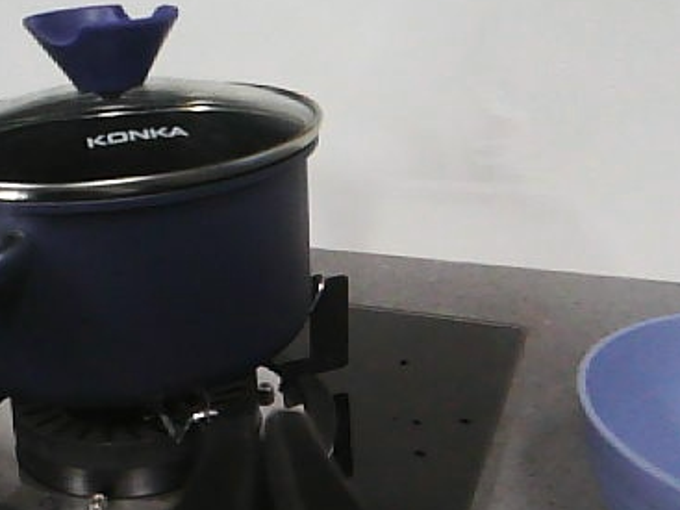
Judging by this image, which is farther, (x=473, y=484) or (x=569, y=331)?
(x=569, y=331)

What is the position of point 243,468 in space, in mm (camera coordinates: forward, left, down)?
(96, 10, 23)

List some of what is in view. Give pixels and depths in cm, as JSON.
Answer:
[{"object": "pot", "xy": [132, 264], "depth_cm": 30.8}]

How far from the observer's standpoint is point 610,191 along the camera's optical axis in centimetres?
59.8

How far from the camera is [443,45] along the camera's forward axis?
1.939ft

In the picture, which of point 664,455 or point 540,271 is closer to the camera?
point 664,455

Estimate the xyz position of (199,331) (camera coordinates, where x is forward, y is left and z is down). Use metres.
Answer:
(0.328, 0.051, 0.028)

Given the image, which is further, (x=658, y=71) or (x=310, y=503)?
(x=658, y=71)

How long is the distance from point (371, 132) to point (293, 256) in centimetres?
28.1

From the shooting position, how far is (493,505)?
383mm

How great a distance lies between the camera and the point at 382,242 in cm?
65.2

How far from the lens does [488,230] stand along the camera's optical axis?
0.628 m

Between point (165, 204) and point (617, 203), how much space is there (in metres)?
0.378

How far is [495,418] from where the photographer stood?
1.432ft

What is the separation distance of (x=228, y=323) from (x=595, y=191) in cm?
34.2

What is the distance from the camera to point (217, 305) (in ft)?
1.079

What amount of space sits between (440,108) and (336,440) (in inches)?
10.68

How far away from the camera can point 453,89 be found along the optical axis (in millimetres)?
600
